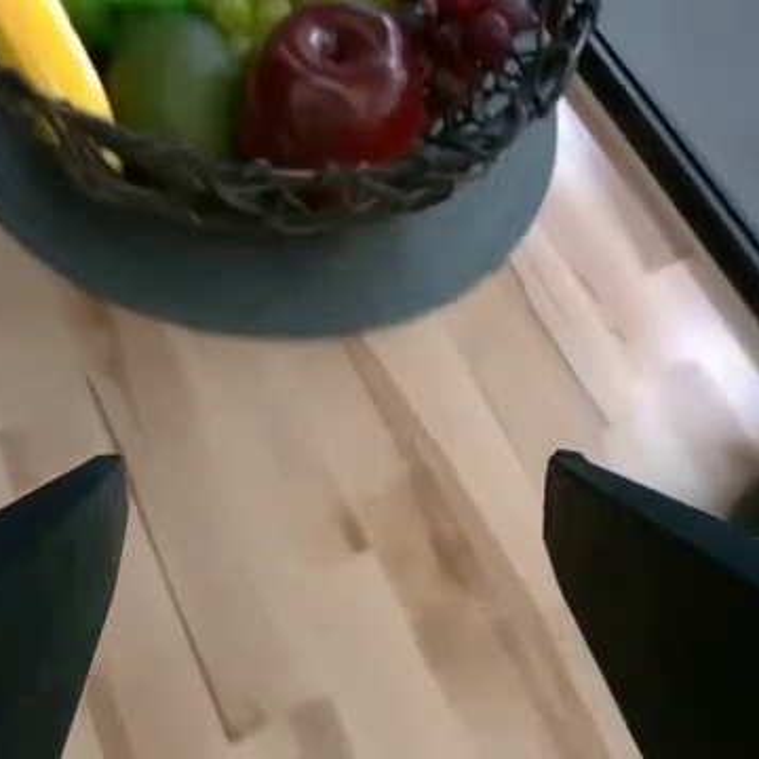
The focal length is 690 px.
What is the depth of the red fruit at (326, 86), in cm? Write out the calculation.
Physical size: about 7.2 cm
Edge pixels: (247, 86), (420, 86)
Size in pixels = 420 - 247 = 173 px
Depth = focal length * physical size / size in pixels = 690 * 7.2 / 173 = 28.7 cm
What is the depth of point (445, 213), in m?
0.386
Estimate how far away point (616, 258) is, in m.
0.397
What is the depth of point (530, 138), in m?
0.421
